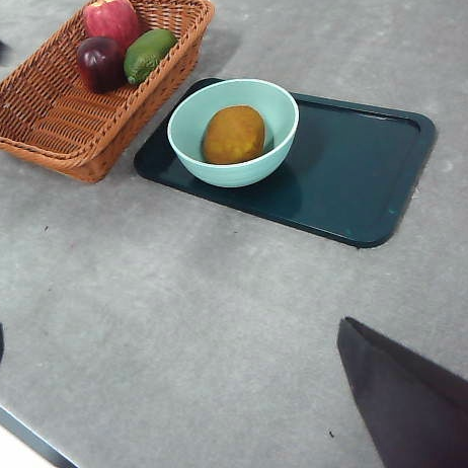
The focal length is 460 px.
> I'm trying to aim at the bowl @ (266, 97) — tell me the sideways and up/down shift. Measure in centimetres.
9.3 to the right, then 2.6 up
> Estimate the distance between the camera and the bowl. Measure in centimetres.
44.0
